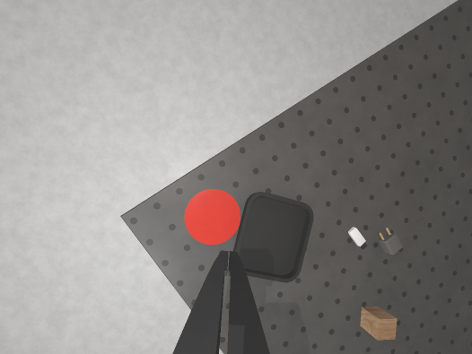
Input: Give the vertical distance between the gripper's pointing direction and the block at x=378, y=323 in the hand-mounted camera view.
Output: down 24.9 cm
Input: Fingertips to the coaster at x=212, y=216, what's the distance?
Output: 19.0 cm
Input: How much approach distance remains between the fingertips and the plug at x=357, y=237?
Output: 22.0 cm
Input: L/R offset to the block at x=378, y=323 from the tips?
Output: right 28.5 cm
